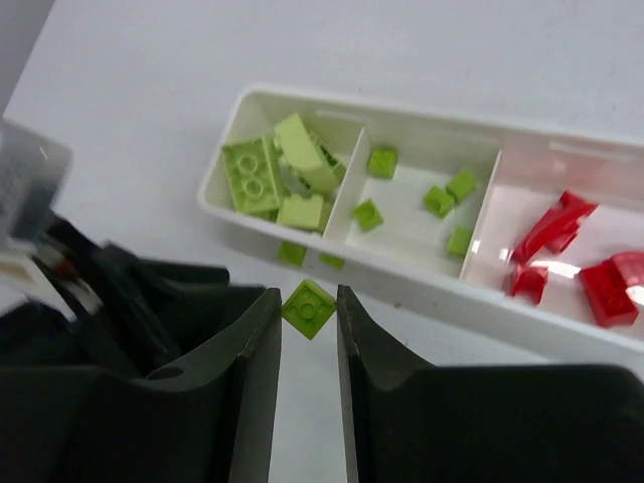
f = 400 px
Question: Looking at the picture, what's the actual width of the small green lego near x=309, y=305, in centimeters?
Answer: My estimate is 1.6 cm.

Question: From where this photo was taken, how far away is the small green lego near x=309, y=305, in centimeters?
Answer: I'd say 14.5 cm.

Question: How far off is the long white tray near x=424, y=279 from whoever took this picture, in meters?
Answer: 0.204 m or so.

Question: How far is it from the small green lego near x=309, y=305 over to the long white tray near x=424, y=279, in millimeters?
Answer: Around 82 mm, point to point.

